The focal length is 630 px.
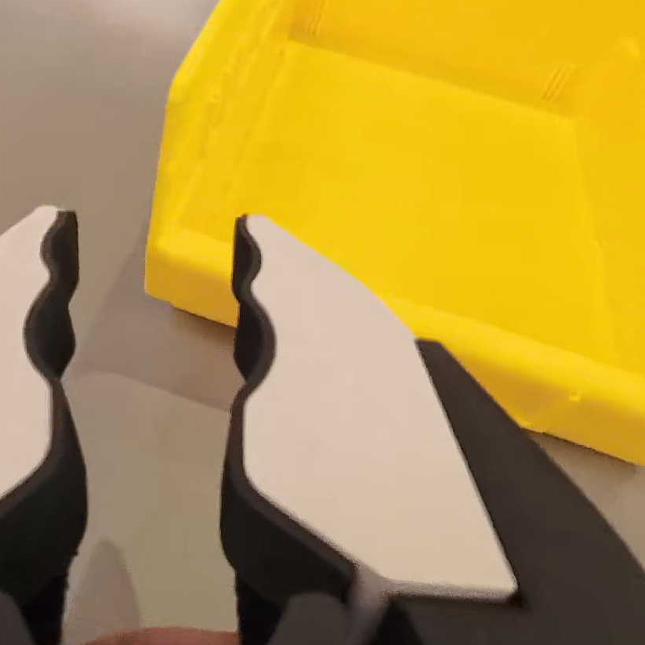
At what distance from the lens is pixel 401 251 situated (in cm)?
31.2

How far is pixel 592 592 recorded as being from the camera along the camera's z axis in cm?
7.3

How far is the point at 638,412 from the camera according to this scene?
0.742 feet

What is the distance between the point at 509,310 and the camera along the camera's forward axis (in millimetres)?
309

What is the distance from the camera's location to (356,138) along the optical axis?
36.0 cm

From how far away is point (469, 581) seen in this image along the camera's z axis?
0.071 meters

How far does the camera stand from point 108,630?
0.176 metres

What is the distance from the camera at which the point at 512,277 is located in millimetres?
325
